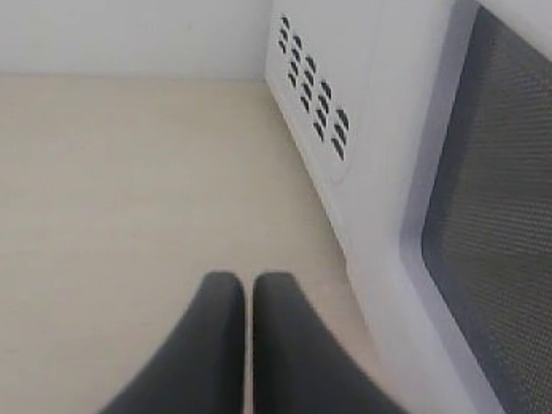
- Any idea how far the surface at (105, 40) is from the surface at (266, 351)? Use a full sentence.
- Going straight from the surface at (105, 40) to the surface at (266, 351) covers 60.0 centimeters.
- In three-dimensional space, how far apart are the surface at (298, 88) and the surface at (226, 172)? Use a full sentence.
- The segment joining the surface at (298, 88) and the surface at (226, 172) has a length of 8.2 centimeters.
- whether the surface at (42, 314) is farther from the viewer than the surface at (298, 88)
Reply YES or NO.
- NO
